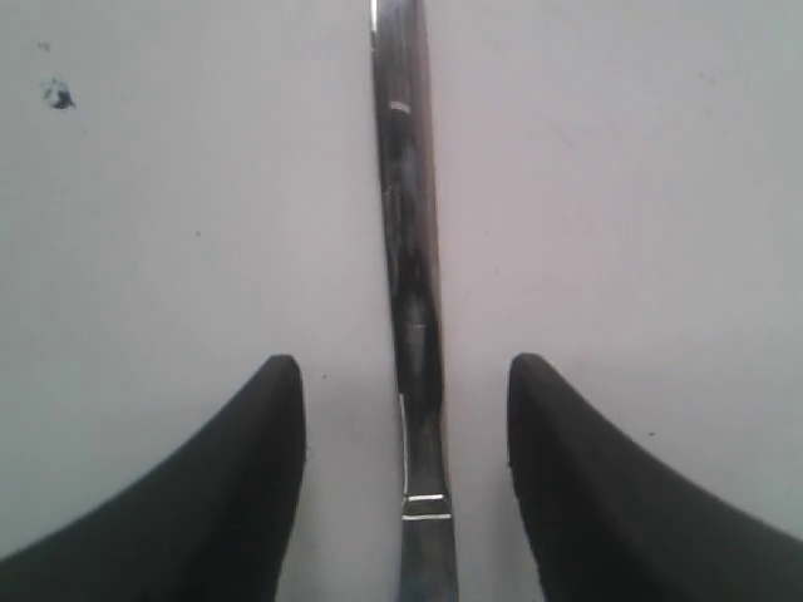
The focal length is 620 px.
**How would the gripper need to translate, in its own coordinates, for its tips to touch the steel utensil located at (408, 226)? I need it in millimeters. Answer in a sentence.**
Relative to the jaws and in their own frame, the steel utensil located at (408, 226) is 3 mm to the right, 34 mm up and 30 mm forward.

